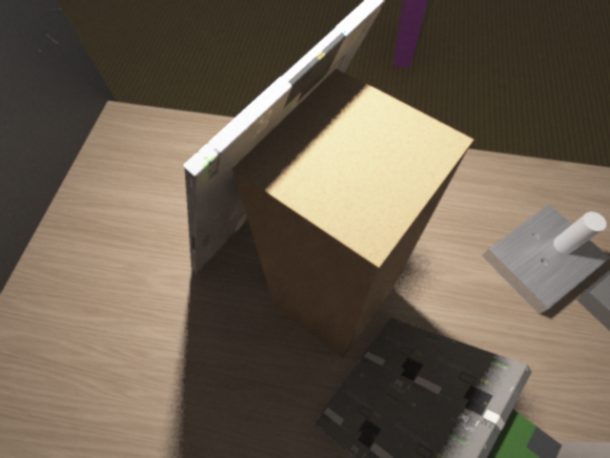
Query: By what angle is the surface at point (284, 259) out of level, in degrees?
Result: 90 degrees
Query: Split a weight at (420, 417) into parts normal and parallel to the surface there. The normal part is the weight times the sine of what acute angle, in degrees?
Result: 44 degrees
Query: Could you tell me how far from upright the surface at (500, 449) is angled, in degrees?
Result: 90 degrees
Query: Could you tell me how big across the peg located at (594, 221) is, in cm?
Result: 1.7 cm
